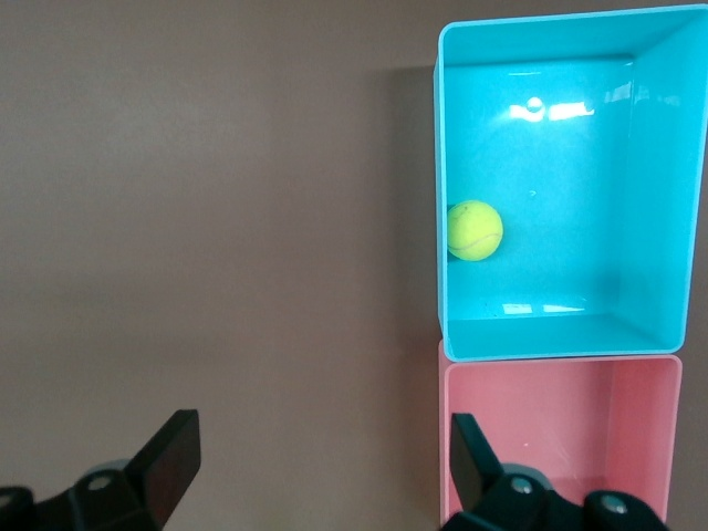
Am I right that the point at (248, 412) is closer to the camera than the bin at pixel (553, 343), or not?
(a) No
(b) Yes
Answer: (a)
